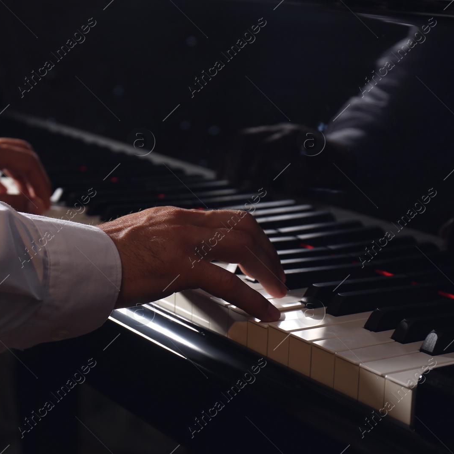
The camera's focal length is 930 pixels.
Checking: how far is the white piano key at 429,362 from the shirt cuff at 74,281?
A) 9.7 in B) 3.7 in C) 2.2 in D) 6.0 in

A) 9.7 in

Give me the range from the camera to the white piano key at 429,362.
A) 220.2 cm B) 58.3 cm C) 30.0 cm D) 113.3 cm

B) 58.3 cm

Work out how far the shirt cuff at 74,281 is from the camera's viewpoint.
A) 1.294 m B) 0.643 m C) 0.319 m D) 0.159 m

B) 0.643 m

